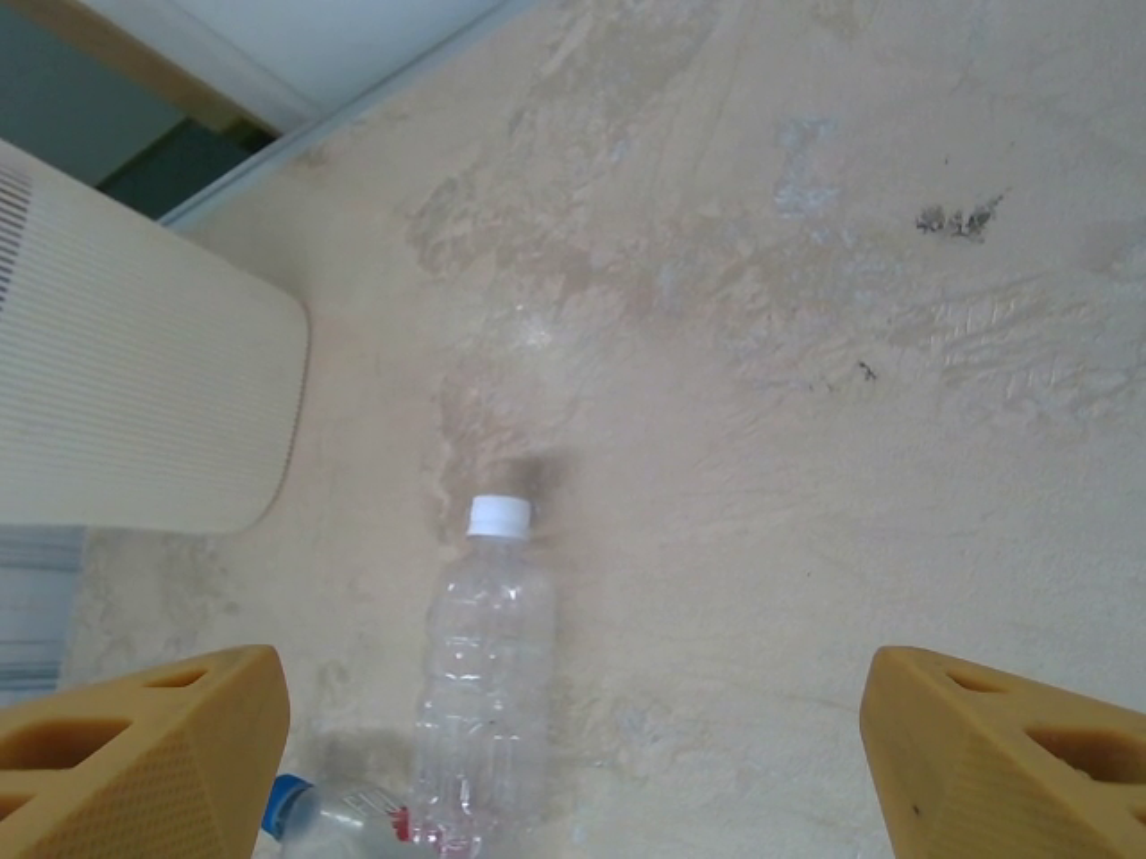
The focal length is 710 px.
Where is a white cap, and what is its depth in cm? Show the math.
Location: (495, 514)
Endpoints: (471, 514), (528, 519)
Span in the image = √((528 − 471)² + (519 − 514)²) = 57 px
True span ≈ 2.9 cm
Depth = focal length × true span ÷ span in the image = 710 × 2.9 ÷ 57 = 36.1 cm
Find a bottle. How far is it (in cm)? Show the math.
Location: (491, 625)
Endpoints: (425, 674), (548, 681)
Span in the image = √((548 − 425)² + (681 − 674)²) = 123 px
True span ≈ 6.0 cm
Depth = focal length × true span ÷ span in the image = 710 × 6.0 ÷ 123 = 34.6 cm
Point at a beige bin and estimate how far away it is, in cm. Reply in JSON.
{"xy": [153, 362], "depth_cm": 44.3}
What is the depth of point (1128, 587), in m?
0.240
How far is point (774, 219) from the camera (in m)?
0.352
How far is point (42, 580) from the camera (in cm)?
72.0
